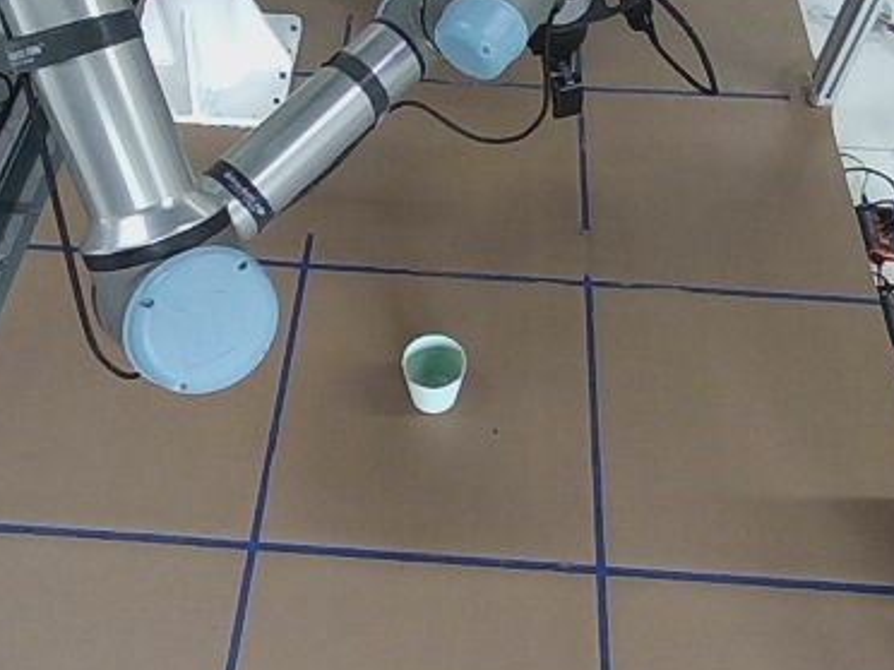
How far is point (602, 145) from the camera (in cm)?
139.0
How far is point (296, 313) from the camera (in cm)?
120.7
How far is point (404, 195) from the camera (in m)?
1.34
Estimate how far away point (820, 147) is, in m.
1.40
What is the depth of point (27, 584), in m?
1.00
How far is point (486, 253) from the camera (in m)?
1.27
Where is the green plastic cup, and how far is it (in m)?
(433, 363), 1.125 m
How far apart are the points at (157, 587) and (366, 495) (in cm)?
25.6
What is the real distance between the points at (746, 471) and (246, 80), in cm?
96.2
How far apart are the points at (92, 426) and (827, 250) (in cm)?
103.5
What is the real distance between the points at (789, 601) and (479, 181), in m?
0.71
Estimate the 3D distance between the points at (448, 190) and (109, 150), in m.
0.76
